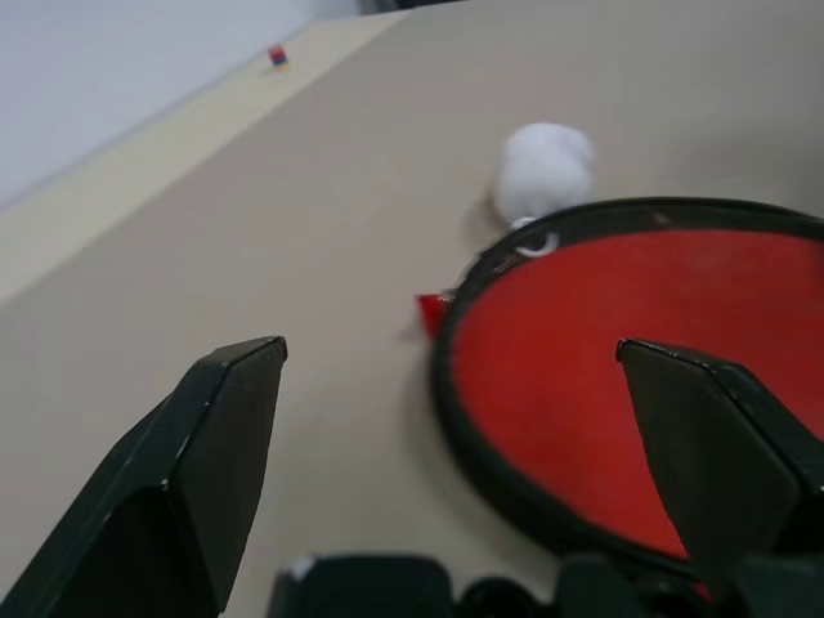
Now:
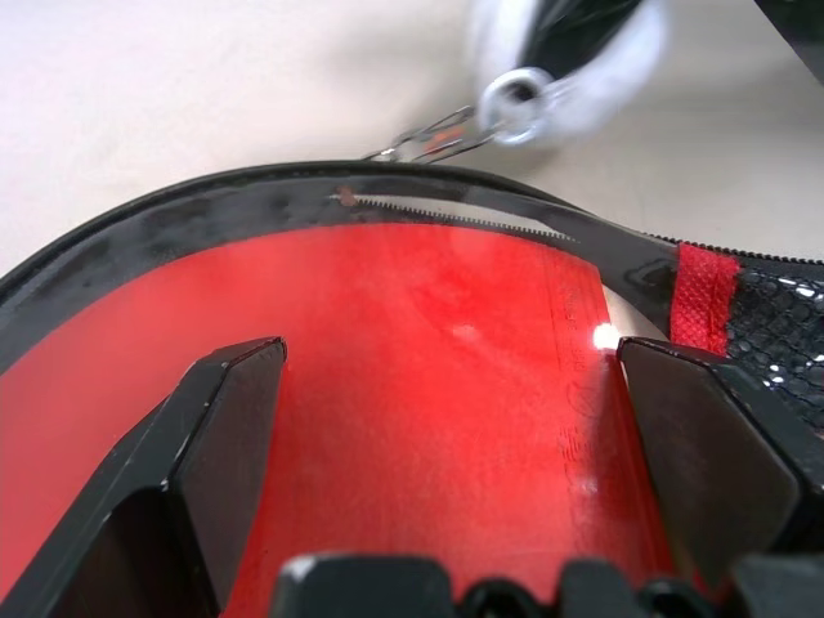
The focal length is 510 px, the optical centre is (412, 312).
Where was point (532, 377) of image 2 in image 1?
out of view
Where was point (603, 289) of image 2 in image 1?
out of view
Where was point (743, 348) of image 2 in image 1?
out of view
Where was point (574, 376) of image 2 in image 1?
out of view
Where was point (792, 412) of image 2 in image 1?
on the gripper
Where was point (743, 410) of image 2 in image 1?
on the gripper
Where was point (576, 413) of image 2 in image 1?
out of view
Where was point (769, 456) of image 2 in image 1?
on the gripper
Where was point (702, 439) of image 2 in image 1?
on the gripper
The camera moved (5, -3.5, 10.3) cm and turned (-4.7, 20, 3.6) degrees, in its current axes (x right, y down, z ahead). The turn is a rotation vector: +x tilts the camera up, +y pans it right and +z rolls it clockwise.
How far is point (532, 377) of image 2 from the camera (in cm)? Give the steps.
In image 1: out of view, so can't triangulate
Depth by eye ≈ 10.2 cm
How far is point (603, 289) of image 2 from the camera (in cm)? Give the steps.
In image 1: out of view, so can't triangulate
Depth by eye ≈ 11.1 cm
